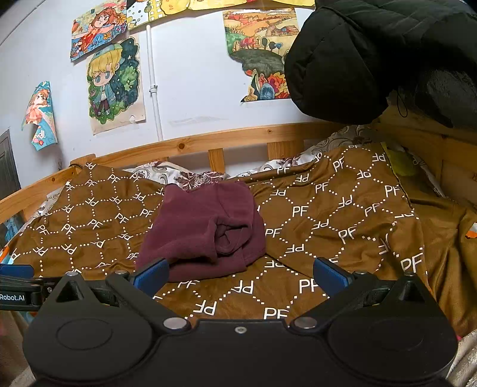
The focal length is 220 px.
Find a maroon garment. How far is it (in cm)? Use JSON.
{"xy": [209, 230], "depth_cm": 34.4}
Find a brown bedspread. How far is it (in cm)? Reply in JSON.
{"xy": [343, 208], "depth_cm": 39.8}
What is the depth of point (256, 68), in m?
0.648
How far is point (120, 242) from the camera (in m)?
0.447
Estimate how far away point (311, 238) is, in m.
0.386
